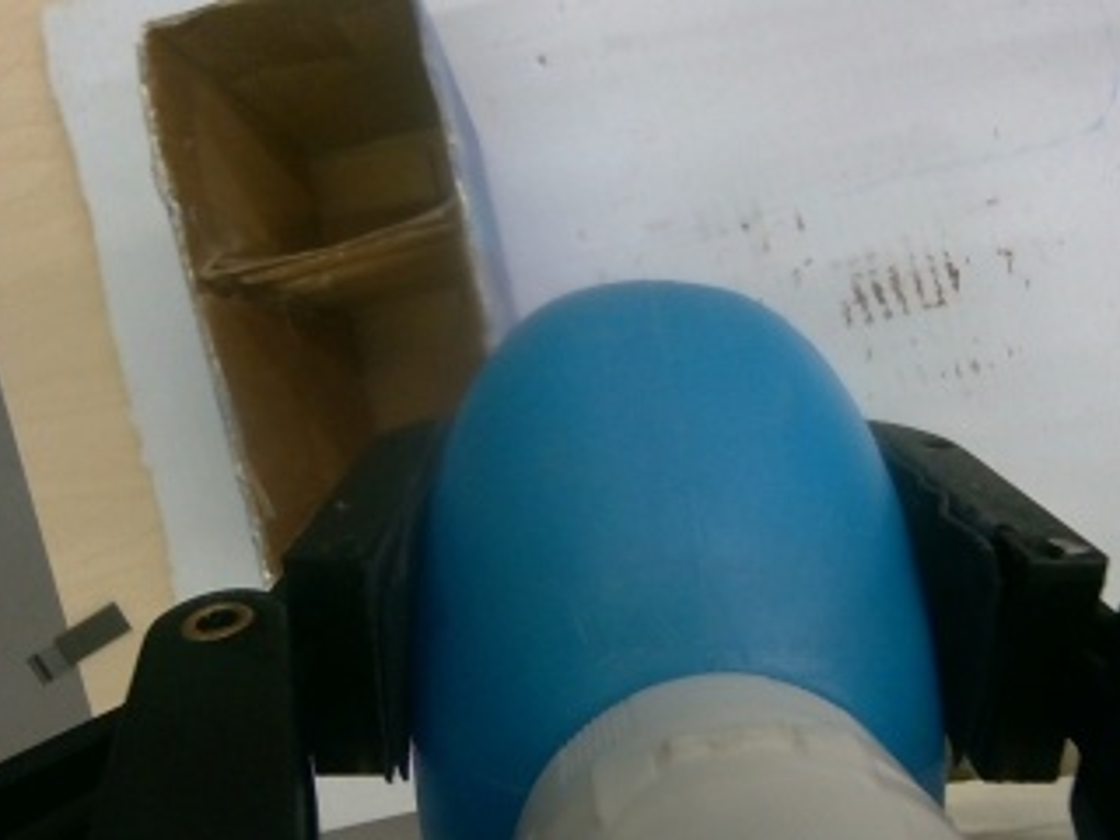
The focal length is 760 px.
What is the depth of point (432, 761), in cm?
7.5
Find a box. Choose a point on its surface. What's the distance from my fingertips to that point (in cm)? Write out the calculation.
Where the fingertips would meet: pixel (646, 471), depth ~ 11.4 cm
Box: pixel (316, 148), depth ~ 42.0 cm
Ahead = object depth - fingertip depth = 42.0 - 11.4 = 30.6 cm
Right of the fingertips ~ -15.7 cm
Down from the fingertips ~ -15.9 cm
Distance = sqrt(ahead**2 + right**2 + down**2) = sqrt(30.6**2 + (-15.7)**2 + (-15.9)**2) = 37.9 cm
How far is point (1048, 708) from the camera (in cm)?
7.5
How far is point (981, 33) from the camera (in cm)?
43.4
